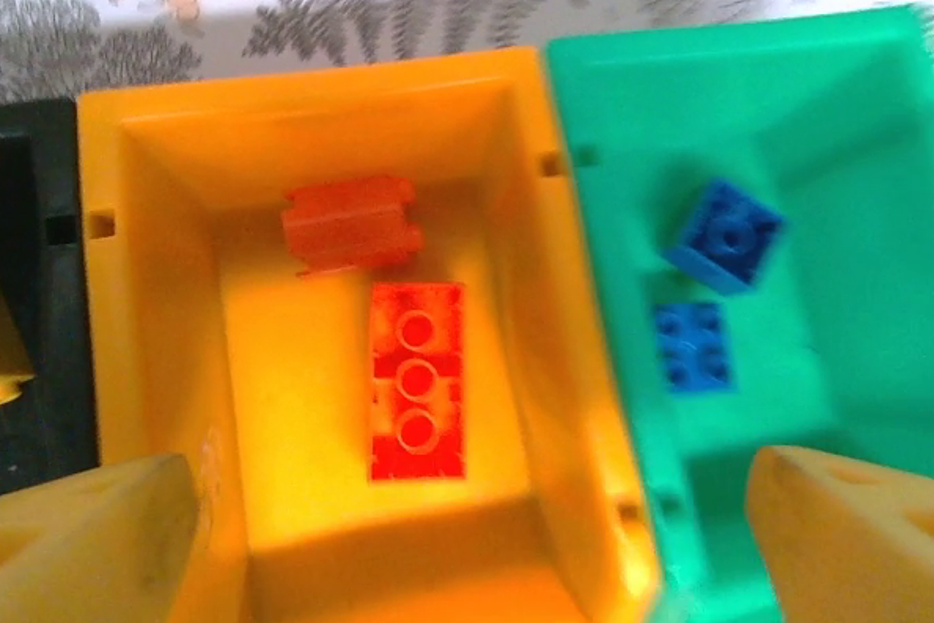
Operator: If the gripper were lined up over the blue lego at x=725, y=241 but meant to reach the red-orange lego at x=417, y=328, which way should it shift in the image, left or right?
Robot: left
Operator: If someone pokes the left side of the red-orange lego at x=417, y=328 from the camera's perspective, does it slide farther or closer with respect to the blue lego at x=725, y=241?
Robot: closer
Operator: A hand reaching in from which edge of the photo is more likely to knock the green container at x=820, y=112, left or right?
Robot: right
Operator: Should the camera pan right to bring the yellow-orange bin at x=231, y=367 to the centre of the shot?
Robot: no
